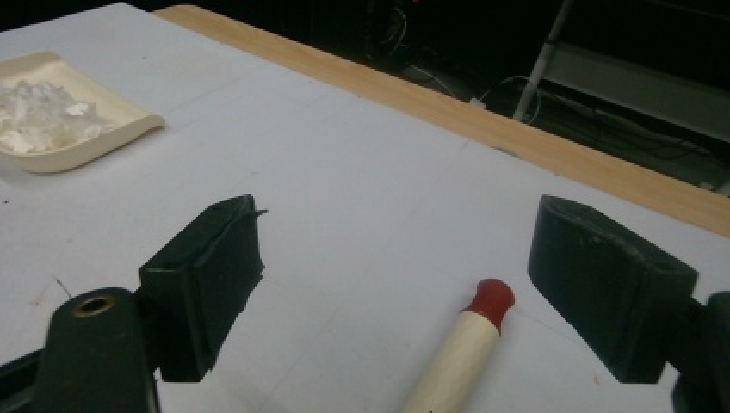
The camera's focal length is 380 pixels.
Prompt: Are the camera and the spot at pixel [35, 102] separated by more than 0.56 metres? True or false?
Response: False.

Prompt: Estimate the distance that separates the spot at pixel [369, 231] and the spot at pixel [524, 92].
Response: 1.456 metres.

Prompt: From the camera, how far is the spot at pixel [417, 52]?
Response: 1.878 metres.

